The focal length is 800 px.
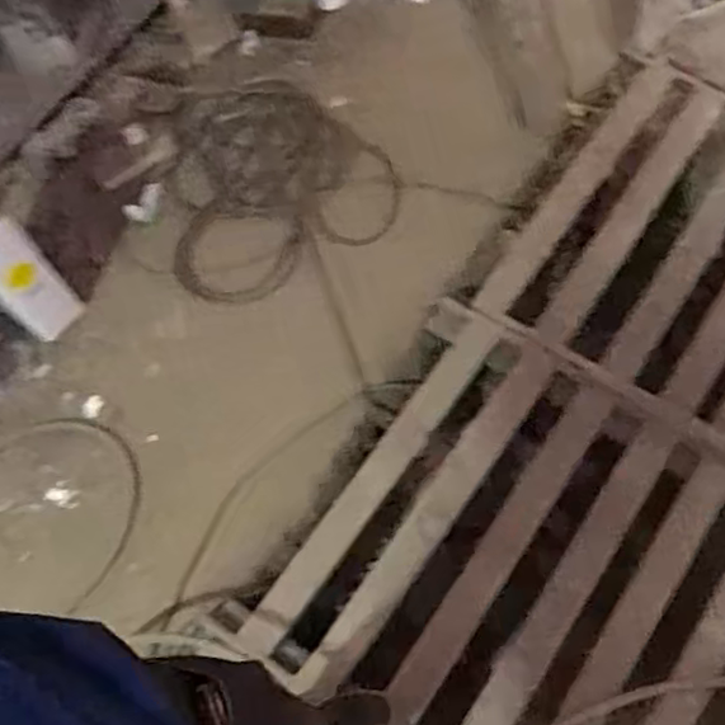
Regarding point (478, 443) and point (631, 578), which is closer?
point (631, 578)

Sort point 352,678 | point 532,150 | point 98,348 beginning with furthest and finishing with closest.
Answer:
1. point 532,150
2. point 98,348
3. point 352,678

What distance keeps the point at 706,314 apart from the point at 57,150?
1.35 metres

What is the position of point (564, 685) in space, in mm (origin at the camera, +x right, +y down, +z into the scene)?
(329, 529, 1234)

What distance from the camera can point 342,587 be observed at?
137.1 cm

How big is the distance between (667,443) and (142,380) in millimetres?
1006

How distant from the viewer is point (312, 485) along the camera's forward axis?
1498 mm

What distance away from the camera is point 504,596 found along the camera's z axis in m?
1.35

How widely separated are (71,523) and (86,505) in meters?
0.04

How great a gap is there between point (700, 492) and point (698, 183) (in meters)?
0.70

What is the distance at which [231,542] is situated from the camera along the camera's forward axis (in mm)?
1461

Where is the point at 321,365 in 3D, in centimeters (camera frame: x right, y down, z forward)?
(-7.7, 0.9, 160.6)

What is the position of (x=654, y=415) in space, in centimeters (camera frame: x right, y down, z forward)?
(53.4, 9.7, 140.9)

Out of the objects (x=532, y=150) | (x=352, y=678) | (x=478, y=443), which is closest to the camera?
(x=352, y=678)

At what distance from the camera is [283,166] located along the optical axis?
1.78m

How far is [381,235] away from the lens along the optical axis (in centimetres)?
167.6

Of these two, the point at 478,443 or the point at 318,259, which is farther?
the point at 318,259

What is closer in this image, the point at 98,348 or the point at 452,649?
the point at 452,649

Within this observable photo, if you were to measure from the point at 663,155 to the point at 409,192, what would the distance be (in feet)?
1.84

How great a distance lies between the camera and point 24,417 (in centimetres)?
156.5

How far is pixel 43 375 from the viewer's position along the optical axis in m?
1.60

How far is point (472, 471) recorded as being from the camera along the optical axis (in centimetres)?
145.1

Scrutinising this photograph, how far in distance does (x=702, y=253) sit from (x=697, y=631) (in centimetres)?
76.8
